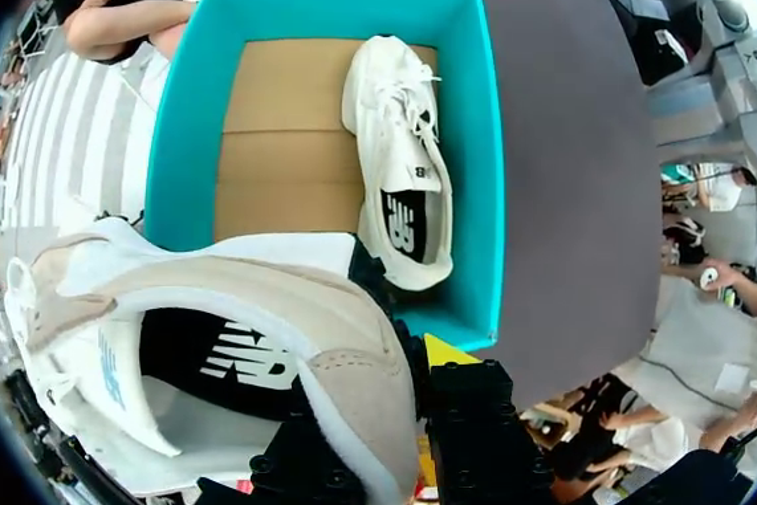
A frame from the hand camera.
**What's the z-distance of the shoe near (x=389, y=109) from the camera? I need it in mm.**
It's 244 mm away.

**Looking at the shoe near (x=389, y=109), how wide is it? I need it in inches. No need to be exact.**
It's about 3 in across.

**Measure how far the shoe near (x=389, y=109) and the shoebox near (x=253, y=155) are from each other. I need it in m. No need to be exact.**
roughly 0.18 m

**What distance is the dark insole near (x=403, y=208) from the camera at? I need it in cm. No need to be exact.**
Roughly 30 cm.

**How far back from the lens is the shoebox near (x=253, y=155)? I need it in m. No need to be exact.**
Roughly 0.30 m from the viewpoint.

